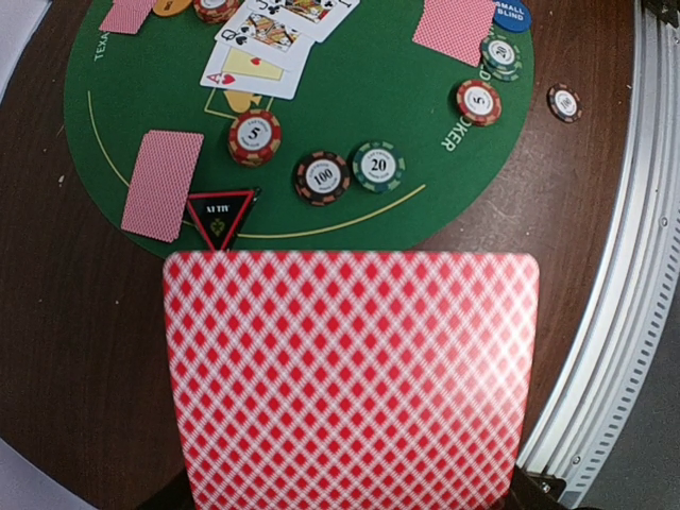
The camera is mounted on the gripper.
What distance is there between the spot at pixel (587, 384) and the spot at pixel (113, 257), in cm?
My estimate is 47.2 centimetres.
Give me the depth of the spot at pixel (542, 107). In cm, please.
28.1 centimetres.
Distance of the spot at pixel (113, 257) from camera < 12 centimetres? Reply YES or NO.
NO
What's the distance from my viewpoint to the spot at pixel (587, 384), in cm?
It's about 29.3 centimetres away.
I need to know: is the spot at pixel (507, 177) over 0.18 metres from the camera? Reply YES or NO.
YES
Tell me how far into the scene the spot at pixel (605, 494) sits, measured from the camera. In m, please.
The depth is 0.298 metres.
